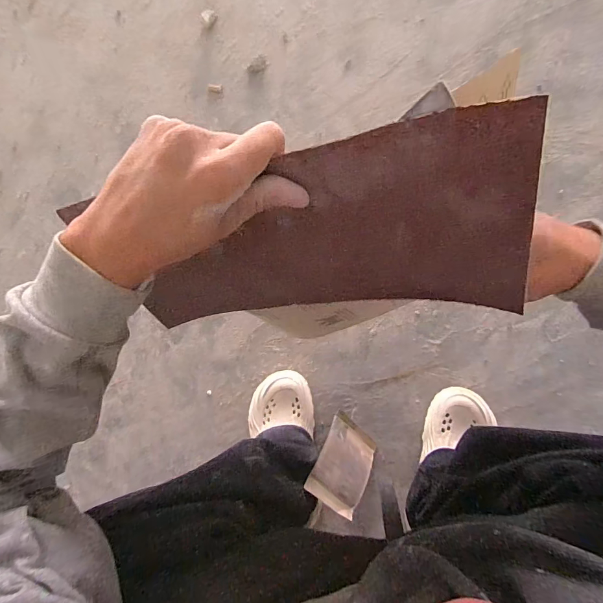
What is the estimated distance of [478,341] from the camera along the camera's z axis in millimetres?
642

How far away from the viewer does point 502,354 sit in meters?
0.638

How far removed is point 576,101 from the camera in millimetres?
599

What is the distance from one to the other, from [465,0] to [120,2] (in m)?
0.654

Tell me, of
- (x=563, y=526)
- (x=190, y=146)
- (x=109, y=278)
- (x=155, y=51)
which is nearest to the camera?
(x=190, y=146)

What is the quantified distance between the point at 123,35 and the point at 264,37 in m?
0.282

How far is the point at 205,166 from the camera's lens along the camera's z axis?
17.8cm

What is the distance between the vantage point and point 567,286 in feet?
0.747

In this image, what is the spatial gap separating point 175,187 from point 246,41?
2.232 feet

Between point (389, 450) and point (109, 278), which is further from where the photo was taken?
point (389, 450)

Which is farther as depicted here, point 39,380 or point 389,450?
point 389,450

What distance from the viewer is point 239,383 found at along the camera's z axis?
69.3cm

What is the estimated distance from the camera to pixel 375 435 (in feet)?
2.144

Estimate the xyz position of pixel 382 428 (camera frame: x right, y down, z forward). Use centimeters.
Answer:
(14.4, 22.7, 65.2)

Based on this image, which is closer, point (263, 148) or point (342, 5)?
point (263, 148)

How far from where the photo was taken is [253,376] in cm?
69.0

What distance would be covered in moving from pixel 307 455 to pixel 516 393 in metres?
0.377

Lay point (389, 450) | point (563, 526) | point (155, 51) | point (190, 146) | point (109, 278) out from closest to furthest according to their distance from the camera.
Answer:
point (190, 146) → point (109, 278) → point (563, 526) → point (389, 450) → point (155, 51)

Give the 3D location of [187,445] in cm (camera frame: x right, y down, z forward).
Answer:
(-21.8, 27.4, 69.8)

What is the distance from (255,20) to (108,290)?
722mm

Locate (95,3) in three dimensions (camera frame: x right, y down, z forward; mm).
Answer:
(-412, -596, 733)

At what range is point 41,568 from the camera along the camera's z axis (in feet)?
0.668

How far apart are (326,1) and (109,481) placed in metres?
0.986
